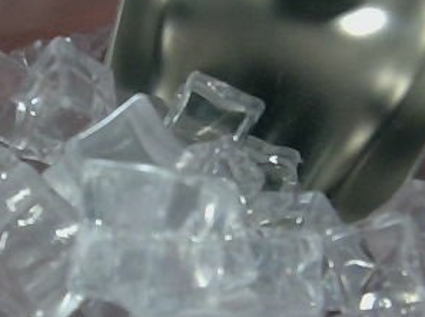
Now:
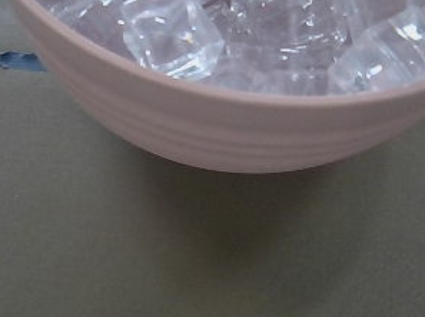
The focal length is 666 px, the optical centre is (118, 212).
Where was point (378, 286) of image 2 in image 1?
out of view
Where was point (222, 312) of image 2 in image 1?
out of view
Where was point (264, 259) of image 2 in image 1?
out of view
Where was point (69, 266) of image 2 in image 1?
out of view
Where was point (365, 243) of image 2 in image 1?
out of view
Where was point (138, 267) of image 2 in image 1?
out of view
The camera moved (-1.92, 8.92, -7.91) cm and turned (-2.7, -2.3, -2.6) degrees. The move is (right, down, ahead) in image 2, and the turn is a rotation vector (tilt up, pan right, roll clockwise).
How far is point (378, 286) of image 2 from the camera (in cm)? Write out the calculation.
Same point in image 1: out of view, so can't triangulate
Estimated depth ~ 26.3 cm
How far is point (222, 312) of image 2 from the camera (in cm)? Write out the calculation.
Same point in image 1: out of view, so can't triangulate
Estimated depth ~ 25.6 cm
